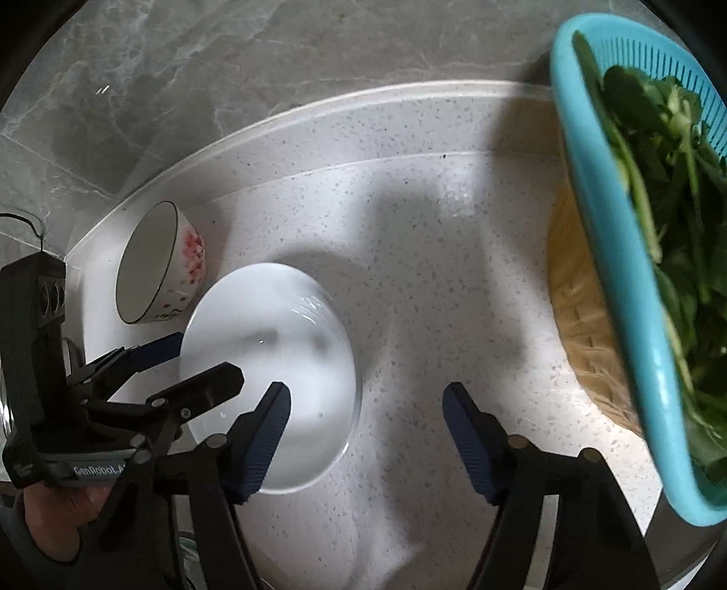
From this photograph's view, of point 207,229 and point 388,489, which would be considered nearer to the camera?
point 388,489

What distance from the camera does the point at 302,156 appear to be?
21.7cm

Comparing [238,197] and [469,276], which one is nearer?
[469,276]

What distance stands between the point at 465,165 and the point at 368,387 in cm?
18.3

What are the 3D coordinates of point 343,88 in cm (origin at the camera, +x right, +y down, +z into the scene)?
(-1.5, -17.4, 16.1)

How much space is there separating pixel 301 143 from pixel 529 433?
0.283 metres

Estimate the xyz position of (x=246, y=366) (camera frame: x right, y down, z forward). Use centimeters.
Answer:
(-8.3, 3.7, 18.2)

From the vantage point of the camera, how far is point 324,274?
0.204 metres

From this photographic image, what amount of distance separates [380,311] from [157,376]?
0.262m

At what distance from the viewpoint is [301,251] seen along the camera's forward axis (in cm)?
21.3

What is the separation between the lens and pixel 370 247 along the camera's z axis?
19.6 cm

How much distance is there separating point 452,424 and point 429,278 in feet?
0.342

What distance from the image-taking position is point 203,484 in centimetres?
5.5

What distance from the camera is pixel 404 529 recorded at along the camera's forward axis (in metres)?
0.154

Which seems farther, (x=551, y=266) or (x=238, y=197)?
(x=238, y=197)

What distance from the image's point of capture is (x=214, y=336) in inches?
6.56

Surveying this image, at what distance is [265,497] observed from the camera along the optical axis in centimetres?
18.7
